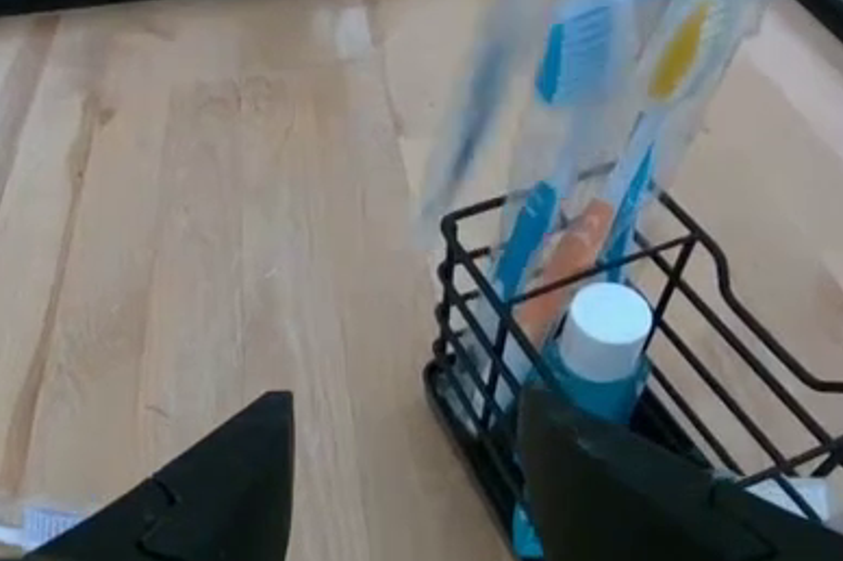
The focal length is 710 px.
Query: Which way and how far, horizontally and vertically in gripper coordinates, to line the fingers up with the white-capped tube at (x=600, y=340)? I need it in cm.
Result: 6.2 centimeters right; 2.4 centimeters down.
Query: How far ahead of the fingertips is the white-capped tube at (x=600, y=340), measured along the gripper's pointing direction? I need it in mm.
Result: Around 82 millimeters.
